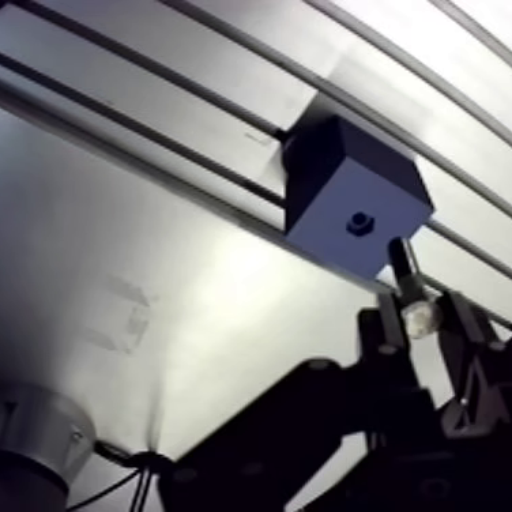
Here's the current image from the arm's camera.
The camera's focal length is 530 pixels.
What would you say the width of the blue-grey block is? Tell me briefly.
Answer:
Approximately 110 mm.
